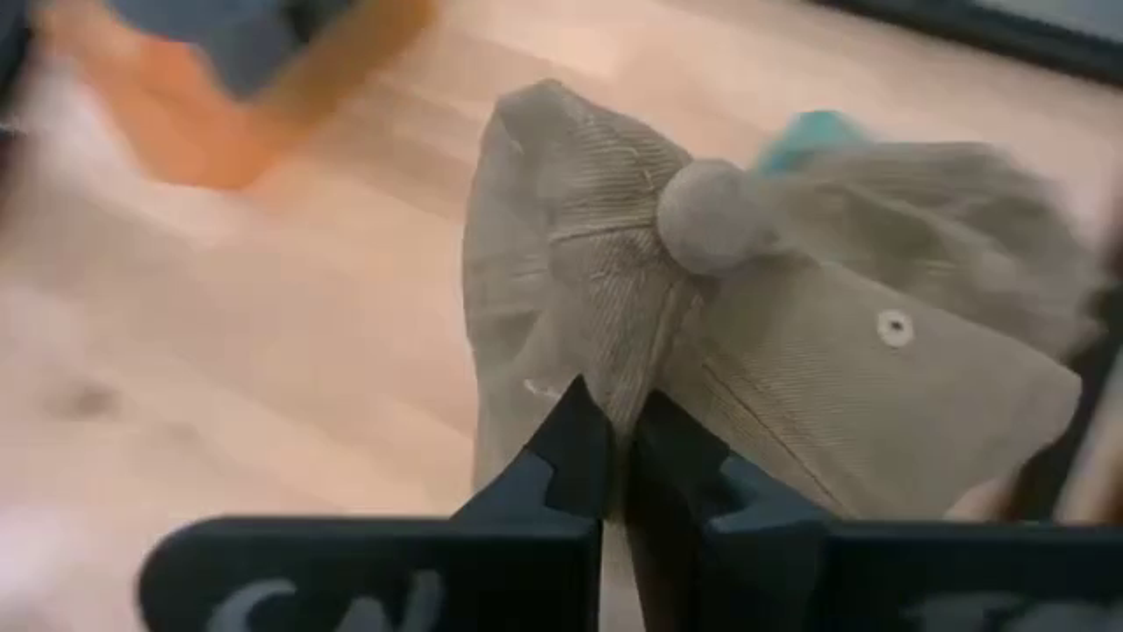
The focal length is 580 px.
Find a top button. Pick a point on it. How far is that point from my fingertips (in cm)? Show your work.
Where the fingertips would meet: at (617, 412), depth: about 10.9 cm
Top button: at (713, 209), depth: about 8.7 cm
Forward = object depth - fingertip depth = 8.7 - 10.9 = -2.2 cm
Right of the fingertips: about 1.2 cm
Down from the fingertips: about -3.4 cm
Straight-line distance = sqrt(forward^2 + right^2 + down^2) = sqrt((-2.2)^2 + 1.2^2 + (-3.4)^2) = 4.2 cm
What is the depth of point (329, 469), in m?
0.444
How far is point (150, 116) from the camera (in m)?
0.462
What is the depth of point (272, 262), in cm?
47.3
